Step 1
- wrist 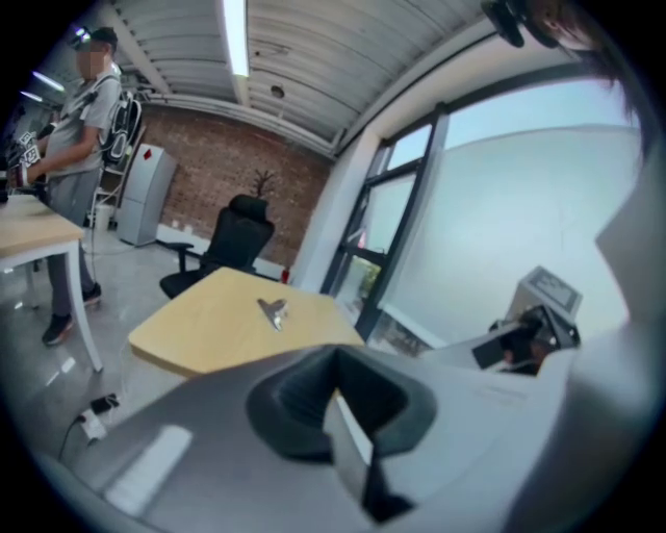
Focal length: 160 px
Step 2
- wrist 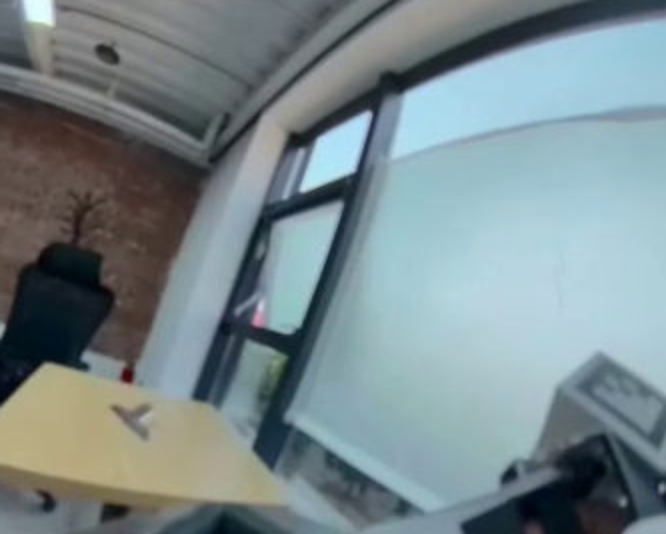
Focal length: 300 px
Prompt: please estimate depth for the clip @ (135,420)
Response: About 0.51 m.

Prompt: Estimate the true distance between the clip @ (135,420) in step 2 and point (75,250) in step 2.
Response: About 1.10 m.

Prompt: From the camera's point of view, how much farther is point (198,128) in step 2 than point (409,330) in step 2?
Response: About 1.88 m.

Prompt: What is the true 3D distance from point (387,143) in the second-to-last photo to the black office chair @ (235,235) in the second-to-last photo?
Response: About 2.13 m.

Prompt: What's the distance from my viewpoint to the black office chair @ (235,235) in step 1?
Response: About 1.15 m.

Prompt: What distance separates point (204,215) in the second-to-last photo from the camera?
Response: About 2.18 m.

